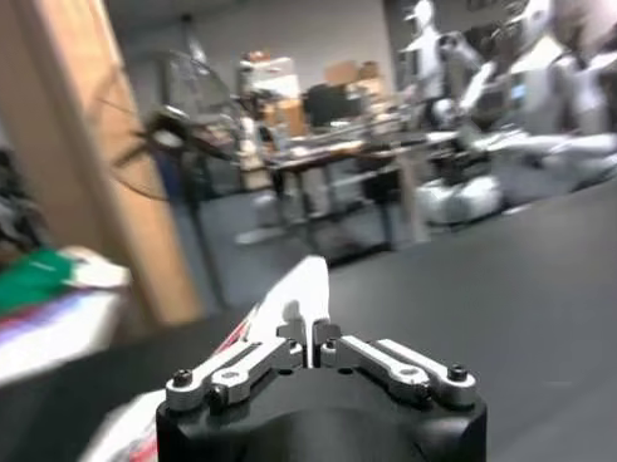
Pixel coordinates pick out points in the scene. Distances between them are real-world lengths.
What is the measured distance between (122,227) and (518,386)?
89.8 centimetres

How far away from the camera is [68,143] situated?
1.315 metres

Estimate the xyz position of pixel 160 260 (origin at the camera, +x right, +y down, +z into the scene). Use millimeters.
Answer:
(-674, 134, 1846)

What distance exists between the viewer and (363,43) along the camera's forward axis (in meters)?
7.197

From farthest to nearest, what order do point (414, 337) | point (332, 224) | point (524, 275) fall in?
point (332, 224) → point (524, 275) → point (414, 337)

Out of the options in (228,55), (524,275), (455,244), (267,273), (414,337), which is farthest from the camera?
(228,55)

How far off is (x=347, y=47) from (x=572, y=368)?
7.533 m

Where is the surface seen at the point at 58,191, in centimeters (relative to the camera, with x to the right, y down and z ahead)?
(-87.4, -13.8, 139.9)

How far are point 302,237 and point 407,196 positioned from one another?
1.699m

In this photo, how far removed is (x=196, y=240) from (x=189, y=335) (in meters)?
3.653

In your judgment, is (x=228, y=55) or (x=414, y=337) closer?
(x=414, y=337)

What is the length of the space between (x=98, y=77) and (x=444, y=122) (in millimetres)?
2073

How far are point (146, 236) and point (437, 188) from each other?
1956mm

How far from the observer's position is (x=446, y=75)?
2912mm

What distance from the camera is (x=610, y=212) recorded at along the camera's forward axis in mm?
662

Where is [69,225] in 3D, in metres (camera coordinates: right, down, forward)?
(-0.856, -0.021, 1.437)

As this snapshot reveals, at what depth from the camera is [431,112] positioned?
9.173 feet

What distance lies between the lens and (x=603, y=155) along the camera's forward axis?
1655 mm

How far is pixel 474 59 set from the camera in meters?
2.656

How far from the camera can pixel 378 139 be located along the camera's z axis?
6.030 feet

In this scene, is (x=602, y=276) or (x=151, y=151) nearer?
(x=602, y=276)

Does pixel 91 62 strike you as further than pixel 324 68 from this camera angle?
No

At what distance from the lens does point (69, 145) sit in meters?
1.315
